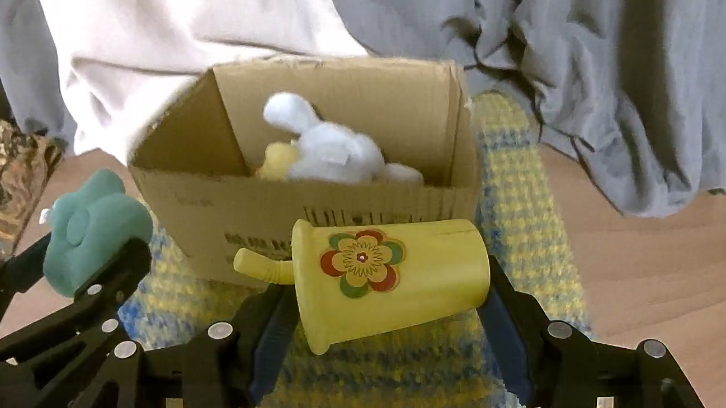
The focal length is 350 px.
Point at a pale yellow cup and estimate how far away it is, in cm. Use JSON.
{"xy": [362, 280], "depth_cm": 8.8}
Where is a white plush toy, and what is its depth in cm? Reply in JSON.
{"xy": [328, 151], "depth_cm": 26.5}
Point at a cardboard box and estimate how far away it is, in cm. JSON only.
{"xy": [194, 161], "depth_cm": 27.5}
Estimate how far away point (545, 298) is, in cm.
27.4
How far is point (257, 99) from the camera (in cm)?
31.2
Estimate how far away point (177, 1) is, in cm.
34.6
